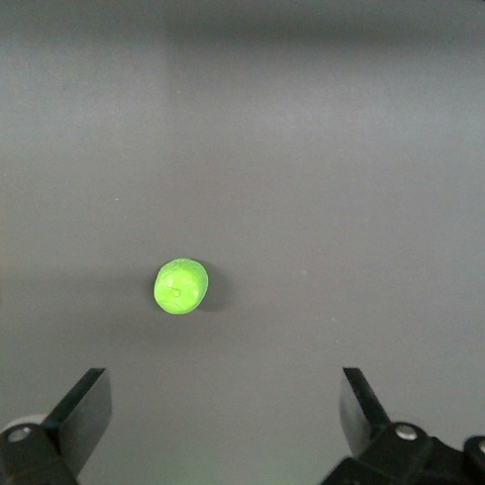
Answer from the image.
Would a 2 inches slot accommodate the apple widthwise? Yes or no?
no
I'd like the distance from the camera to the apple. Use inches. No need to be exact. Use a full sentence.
The range from the camera to the apple is 20 inches.
